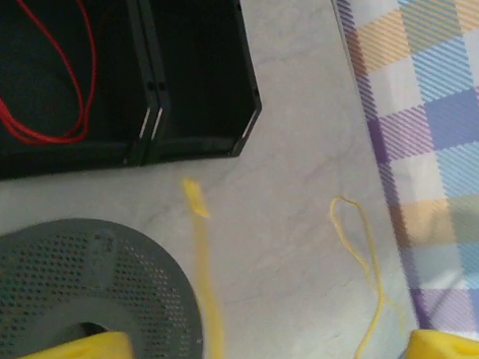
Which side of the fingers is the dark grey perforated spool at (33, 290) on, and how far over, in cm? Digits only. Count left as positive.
14.8

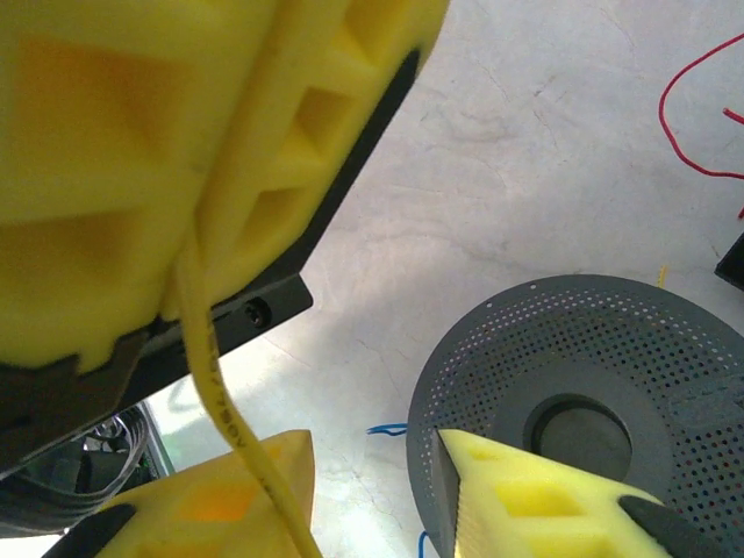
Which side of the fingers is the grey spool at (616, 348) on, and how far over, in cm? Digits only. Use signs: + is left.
-13.9

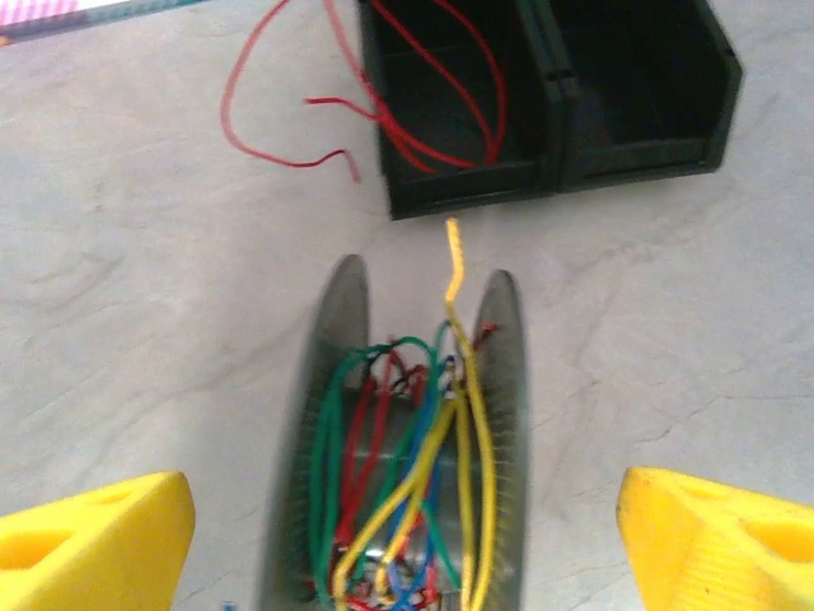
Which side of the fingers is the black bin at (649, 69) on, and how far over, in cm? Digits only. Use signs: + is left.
-20.3

